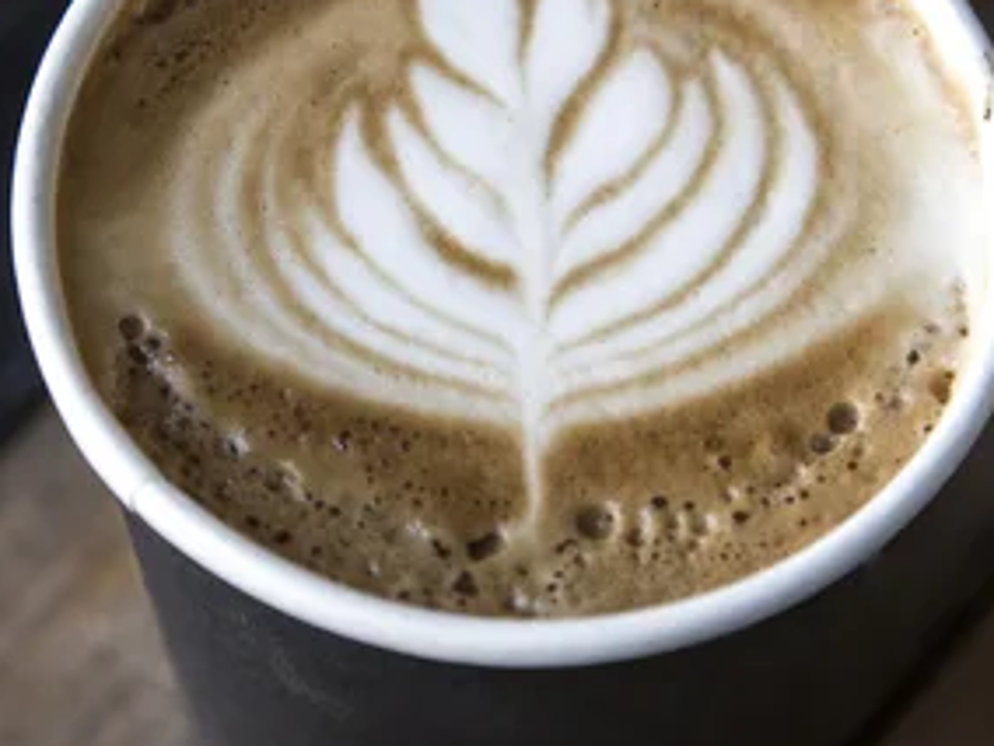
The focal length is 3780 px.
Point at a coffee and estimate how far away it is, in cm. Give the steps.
Location: (519, 215)
Endpoints: (64, 187), (974, 250)
Apparent span = √((974 − 64)² + (250 − 187)²) = 912 px
Real span ≈ 8.3 cm
Distance from the camera = focal length × real span / apparent span = 3780 × 8.3 / 912 = 34.4 cm
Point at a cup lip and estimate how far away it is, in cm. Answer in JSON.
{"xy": [460, 625], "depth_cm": 31.6}
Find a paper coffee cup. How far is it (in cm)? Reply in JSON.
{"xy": [484, 698], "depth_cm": 32.8}
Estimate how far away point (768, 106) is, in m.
0.347
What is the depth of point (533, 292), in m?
0.338
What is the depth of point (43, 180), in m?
0.338
